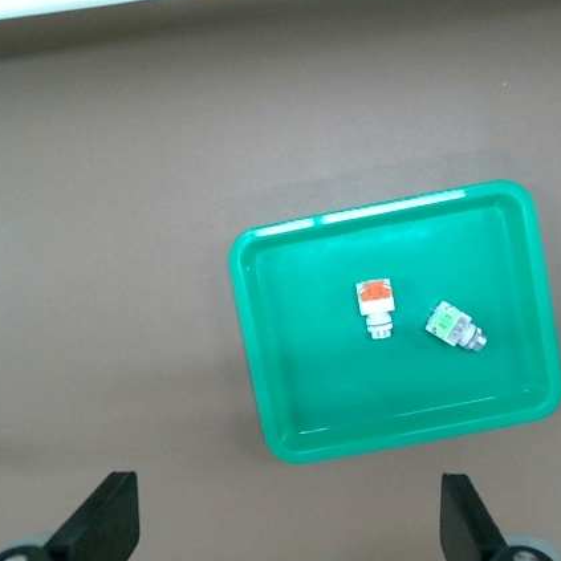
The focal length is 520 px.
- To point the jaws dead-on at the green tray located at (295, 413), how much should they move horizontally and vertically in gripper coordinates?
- Shift 2.3 centimeters to the left and 11.5 centimeters down.
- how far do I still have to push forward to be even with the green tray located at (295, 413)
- 41.8 centimeters or so.
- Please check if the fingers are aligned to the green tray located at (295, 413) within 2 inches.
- Nope
